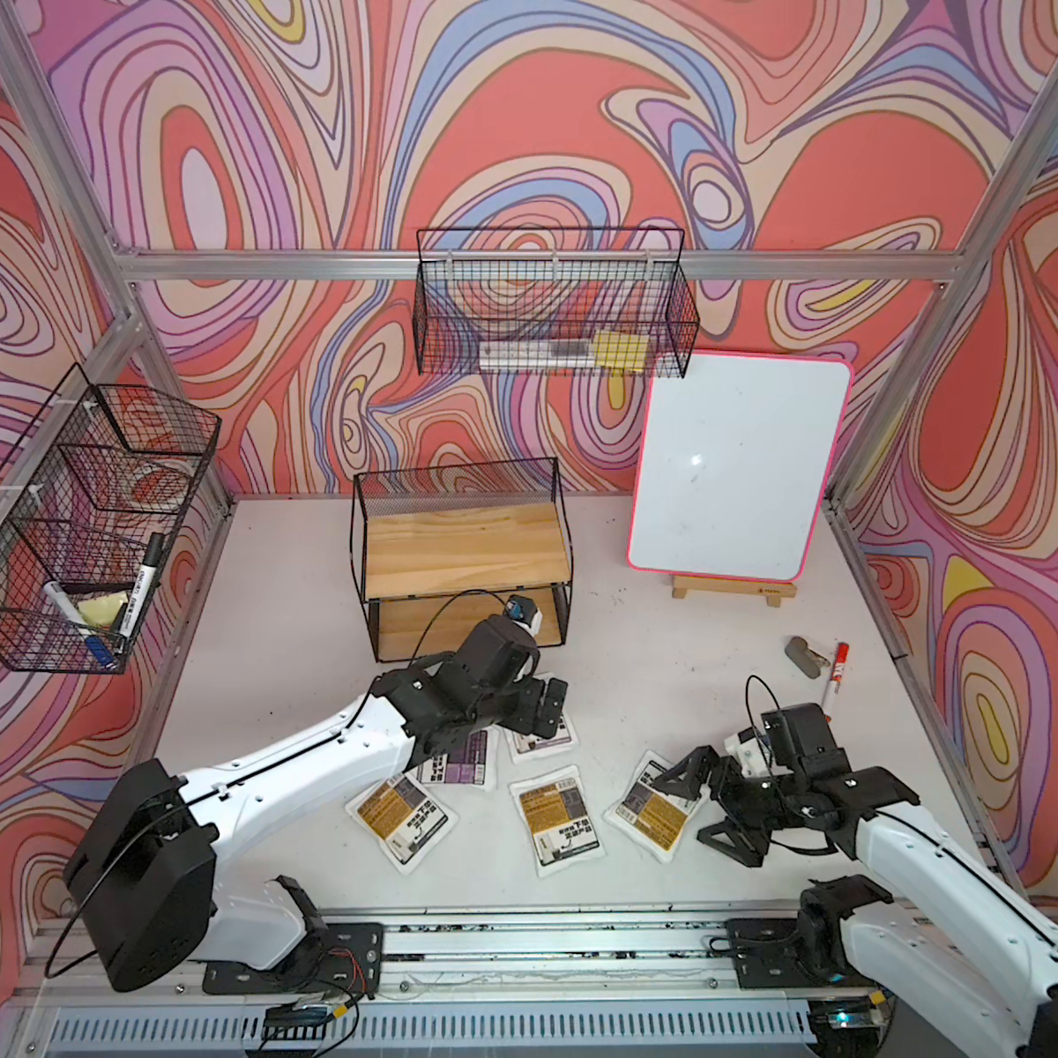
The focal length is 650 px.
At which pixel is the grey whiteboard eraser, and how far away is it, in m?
(797, 648), 1.001 m
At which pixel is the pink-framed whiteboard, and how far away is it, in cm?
(738, 453), 95.8 cm
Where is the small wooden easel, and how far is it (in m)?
(772, 592), 1.030 m
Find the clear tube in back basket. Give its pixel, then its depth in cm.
(506, 353), 83.1 cm
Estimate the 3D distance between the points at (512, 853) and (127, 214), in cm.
98.7
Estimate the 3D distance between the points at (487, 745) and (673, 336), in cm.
63.6
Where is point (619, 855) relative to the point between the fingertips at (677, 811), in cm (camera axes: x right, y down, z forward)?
-7.2, 5.9, 0.8
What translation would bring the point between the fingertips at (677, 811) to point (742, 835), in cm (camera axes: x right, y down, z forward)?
5.1, -0.6, -8.5
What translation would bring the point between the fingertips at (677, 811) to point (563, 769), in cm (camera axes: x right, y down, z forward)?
-13.7, -3.0, 7.2
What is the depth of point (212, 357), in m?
1.035
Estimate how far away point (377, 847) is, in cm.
82.1
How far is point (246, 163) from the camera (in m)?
0.835
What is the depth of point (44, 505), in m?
0.735
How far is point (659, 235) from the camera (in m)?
0.914
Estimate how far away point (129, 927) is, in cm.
40.5
